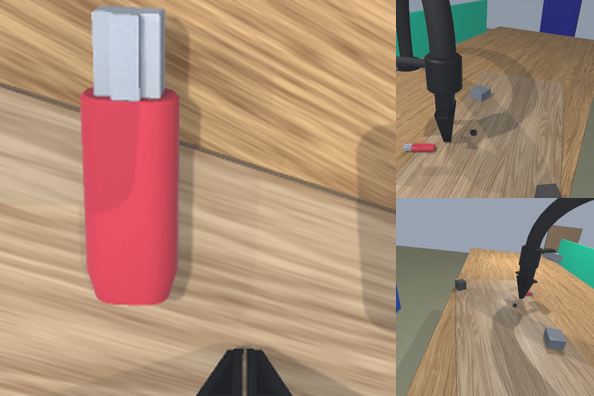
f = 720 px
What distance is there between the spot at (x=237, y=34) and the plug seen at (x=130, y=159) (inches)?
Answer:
1.2 inches
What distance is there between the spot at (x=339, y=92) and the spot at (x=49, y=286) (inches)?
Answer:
2.8 inches
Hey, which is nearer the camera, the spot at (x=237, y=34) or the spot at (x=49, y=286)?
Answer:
the spot at (x=237, y=34)
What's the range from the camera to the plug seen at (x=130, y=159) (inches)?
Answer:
5.1 inches
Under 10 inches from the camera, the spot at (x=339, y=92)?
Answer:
yes
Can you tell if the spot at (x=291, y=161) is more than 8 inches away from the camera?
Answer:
no
